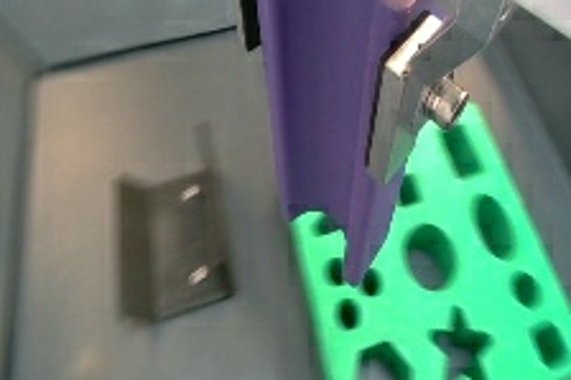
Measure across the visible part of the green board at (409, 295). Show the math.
Actual size ≈ 23.0 cm
Edges: (317, 337), (536, 238)
Size in pixels = √((536 - 317)² + (337 - 238)²) = 240 px
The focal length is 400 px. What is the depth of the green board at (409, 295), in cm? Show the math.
Depth = focal length · actual size / size in pixels = 400 · 23.0 / 240 = 38.3 cm
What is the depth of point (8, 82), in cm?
50.0
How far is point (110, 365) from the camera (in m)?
0.39
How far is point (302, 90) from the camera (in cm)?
17.3
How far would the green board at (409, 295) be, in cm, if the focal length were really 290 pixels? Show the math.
Depth = focal length · actual size / size in pixels = 290 · 23.0 / 240 = 27.8 cm
